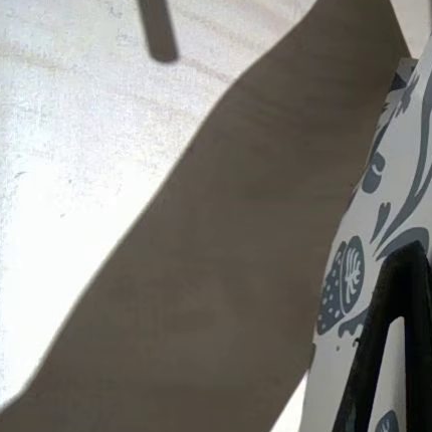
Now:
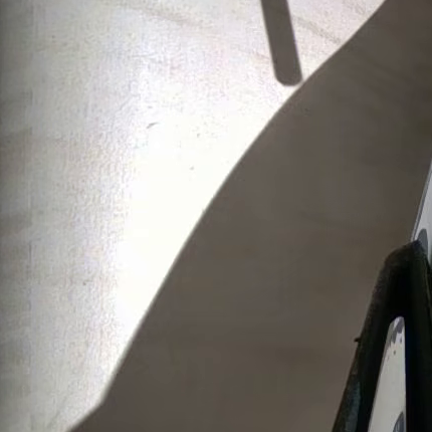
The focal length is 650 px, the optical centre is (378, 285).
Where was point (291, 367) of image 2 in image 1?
[163, 400]
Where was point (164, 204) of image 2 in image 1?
[33, 251]
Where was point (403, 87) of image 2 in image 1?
[291, 120]
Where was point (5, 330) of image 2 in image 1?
out of view
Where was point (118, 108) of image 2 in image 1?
out of view
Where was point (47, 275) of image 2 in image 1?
out of view
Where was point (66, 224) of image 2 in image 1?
out of view
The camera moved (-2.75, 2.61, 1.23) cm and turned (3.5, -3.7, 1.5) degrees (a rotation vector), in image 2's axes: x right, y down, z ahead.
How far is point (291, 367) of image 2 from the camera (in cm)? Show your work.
Same point in image 1: (163, 400)
Lens distortion: small
With the camera's turn undone = (163, 400) rotated by (-3.5, 3.7, -1.5) degrees = (210, 444)
Shift in x = 210 − 291 = -81 px
Pixels from centre = 210 − 378 = -168 px
Depth = (focal length × move right − pixels from centre × move ahead) ÷ shift = (650 × (-2.75) − (-168) × 1.23) ÷ (-81) = (-1787.5 − (-206.64)) ÷ (-81) = -1580.86 ÷ (-81) = 19.5 cm
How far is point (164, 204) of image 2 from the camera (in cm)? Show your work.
Same point in image 1: (33, 251)
Lens distortion: small
With the camera's turn undone = (33, 251) rotated by (-3.5, 3.7, -1.5) degrees = (85, 299)
Shift in y = 299 − 204 = 95 px
Pixels from centre = 299 − 285 = 14 px
Depth = (focal length × move down − pixels from centre × move ahead) ÷ shift = (650 × 2.61 − 14 × 1.23) ÷ 95 = (1696.5 − 17.22) ÷ 95 = 1679.28 ÷ 95 = 17.7 cm
